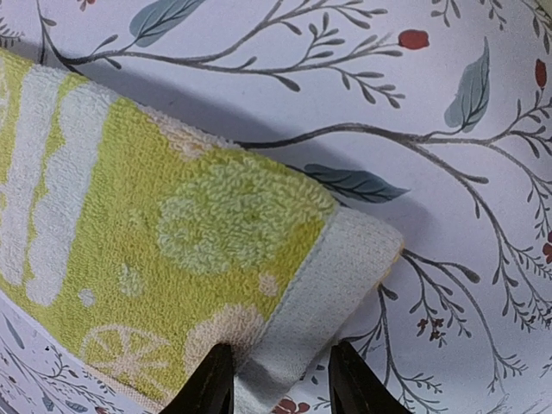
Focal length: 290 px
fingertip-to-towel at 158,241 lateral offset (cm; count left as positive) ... +4
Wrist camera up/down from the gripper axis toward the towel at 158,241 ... up
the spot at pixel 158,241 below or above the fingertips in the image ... above
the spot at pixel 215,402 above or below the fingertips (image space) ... below
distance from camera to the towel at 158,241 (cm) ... 8
